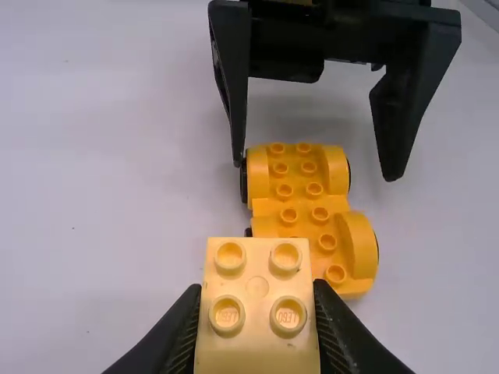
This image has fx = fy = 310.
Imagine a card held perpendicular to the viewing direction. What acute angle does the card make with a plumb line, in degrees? 51
